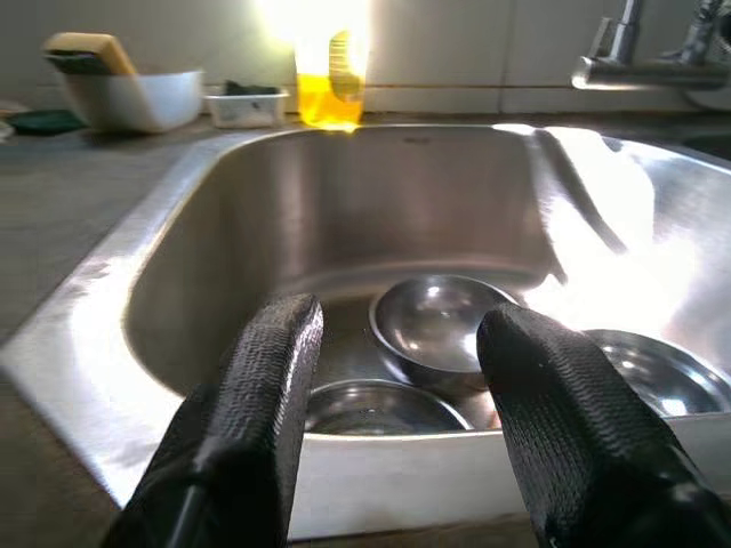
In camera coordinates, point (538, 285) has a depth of 58.5 cm.
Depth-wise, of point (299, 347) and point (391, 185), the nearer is point (299, 347).
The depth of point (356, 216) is 55.4 cm.
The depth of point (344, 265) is 56.0 cm.
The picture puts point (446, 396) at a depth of 41.8 cm.
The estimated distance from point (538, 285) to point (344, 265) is 24.4 cm.
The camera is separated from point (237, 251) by 42.3 cm.
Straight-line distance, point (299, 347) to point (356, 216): 48.3 cm.
